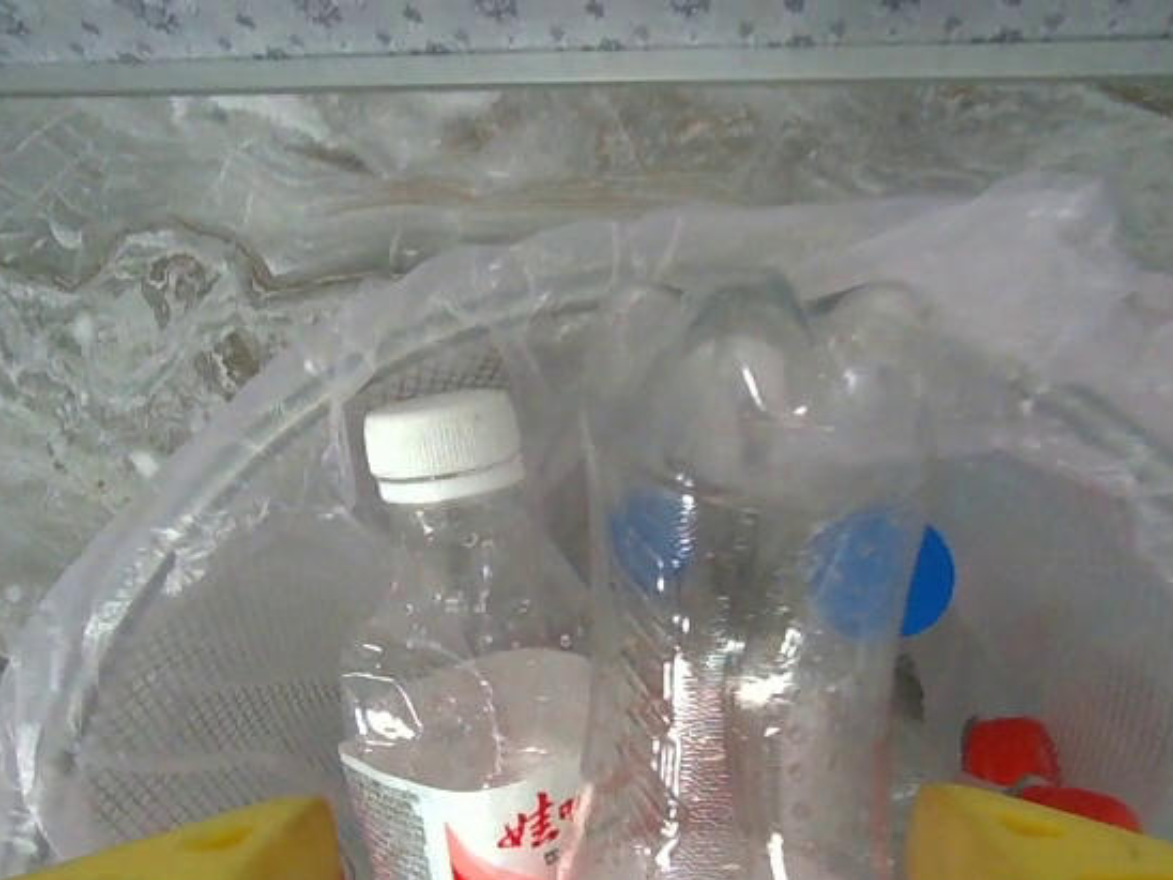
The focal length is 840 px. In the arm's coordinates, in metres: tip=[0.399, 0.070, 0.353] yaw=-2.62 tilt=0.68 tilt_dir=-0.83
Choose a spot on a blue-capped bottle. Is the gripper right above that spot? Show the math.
Blue-capped bottle: pixel (713, 748)
Spot straight below the gripper: (669, 790)
Error right in the image ≈ 0.008 m
Error up in the image ≈ 0.007 m
Image right, in the arm's axes = (cos(yaw), sin(yaw)) = (cos(-2.62), sin(-2.62)) = (-0.867, -0.498)
Image up, in the arm's axes = (-sin(yaw), cos(yaw)) = (0.498, -0.867)
Move = error right * image right + error up * image up = 0.008 * (-0.867, -0.498) + 0.007 * (0.498, -0.867) = (-0.003, -0.010) m
Goal = tip + move = (0.399, 0.070) + (-0.003, -0.010) = (0.396, 0.060) m
Length of the move = sqrt((-0.003)^2 + (-0.010)^2) = 0.010 m
Lined up (within 0.02 m)? 0.010 < 0.02, so yes
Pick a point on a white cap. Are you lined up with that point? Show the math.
White cap: pixel (437, 448)
Spot straight below the gripper: (669, 790)
Error right in the image ≈ -0.047 m
Error up in the image ≈ 0.065 m
Image right, in the arm's axes = (cos(yaw), sin(yaw)) = (cos(-2.62), sin(-2.62)) = (-0.867, -0.498)
Image up, in the arm's axes = (-sin(yaw), cos(yaw)) = (0.498, -0.867)
Move = error right * image right + error up * image up = -0.047 * (-0.867, -0.498) + 0.065 * (0.498, -0.867) = (0.073, -0.033) m
Goal = tip + move = (0.399, 0.070) + (0.073, -0.033) = (0.472, 0.037) m
Length of the move = sqrt(0.073^2 + (-0.033)^2) = 0.080 m
Lined up (within 0.02 m)? 0.080 >= 0.02, so no
